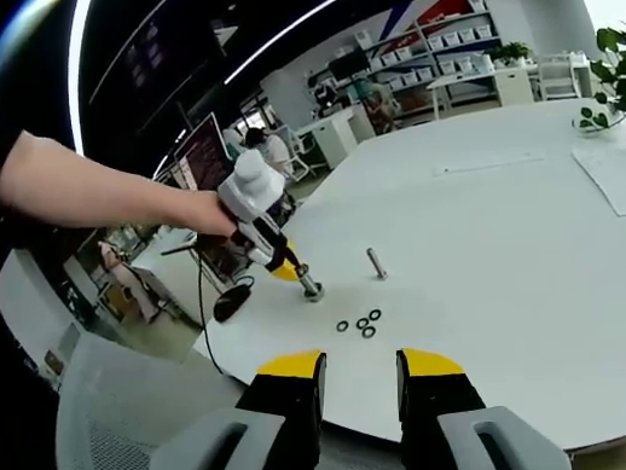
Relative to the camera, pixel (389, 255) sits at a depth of 42.2 centimetres.
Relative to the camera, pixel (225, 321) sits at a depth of 52.7 centimetres.
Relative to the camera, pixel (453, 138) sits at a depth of 70.9 centimetres.
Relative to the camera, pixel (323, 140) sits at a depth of 401.2 centimetres.
